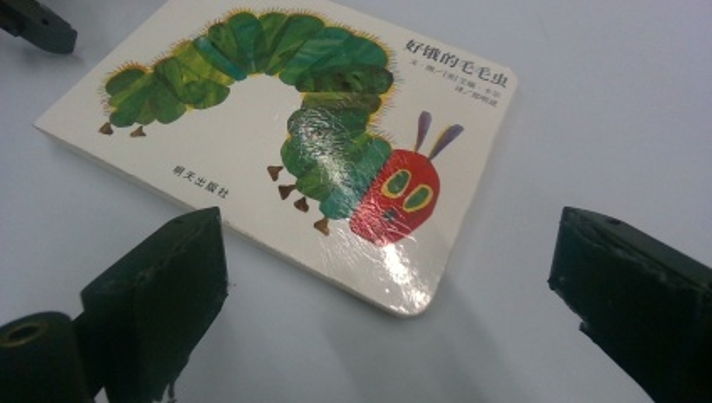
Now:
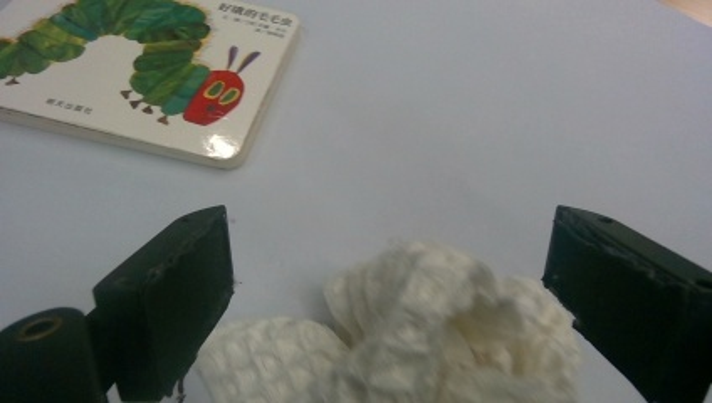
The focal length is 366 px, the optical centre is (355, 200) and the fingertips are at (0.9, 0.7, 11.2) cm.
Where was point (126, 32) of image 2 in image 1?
[283, 72]
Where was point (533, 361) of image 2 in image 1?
out of view
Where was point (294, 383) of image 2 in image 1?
out of view
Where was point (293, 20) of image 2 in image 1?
[509, 79]
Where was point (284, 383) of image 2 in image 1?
out of view
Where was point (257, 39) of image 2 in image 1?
[459, 104]
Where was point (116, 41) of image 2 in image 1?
[269, 84]
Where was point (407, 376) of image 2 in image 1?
out of view
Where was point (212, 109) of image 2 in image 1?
[392, 219]
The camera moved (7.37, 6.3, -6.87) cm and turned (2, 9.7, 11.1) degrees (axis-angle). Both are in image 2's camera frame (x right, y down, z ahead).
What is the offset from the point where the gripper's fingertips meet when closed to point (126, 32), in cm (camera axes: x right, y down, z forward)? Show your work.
In image 1: (283, 72)
Lens distortion: small
Corrected for the turn = (283, 72) rotated by (-2, -9.7, -11.1) degrees = (194, 103)
Parallax in y = 103 - 32 = 71 px
Pixels from centre = 103 - 200 = -97 px
Depth = (focal length * move down - pixels from centre * move ahead) / parallax = (366 * 6.3 - (-97) * (-6.87)) / 71 = (2305.8 - 666.39) / 71 = 1639.41 / 71 = 23.1 cm
Right of the camera: about -14.6 cm
Down from the camera: about -10.7 cm
Offset = (right, down, depth) - fingertips = (-14.6, -10.7, 23.1) - (0.9, 0.7, 11.2) = (-15.5, -11.4, 11.9) cm
Is that point where the fingertips would close? no
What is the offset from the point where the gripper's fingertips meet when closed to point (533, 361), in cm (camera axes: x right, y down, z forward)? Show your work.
In image 1: out of view, so can't triangulate
Estimated depth: about 13.2 cm
Right of the camera = (x - centre x) * depth / focal length = (533 - 355) * 13.2 / 366 = 6.4 cm
Down from the camera = (y - centre y) * depth / focal length = (361 - 200) * 13.2 / 366 = 5.8 cm
Offset = (right, down, depth) - fingertips = (6.4, 5.8, 13.2) - (0.9, 0.7, 11.2) = (5.5, 5.1, 2.0) cm
Is that point where the fingertips would close? no
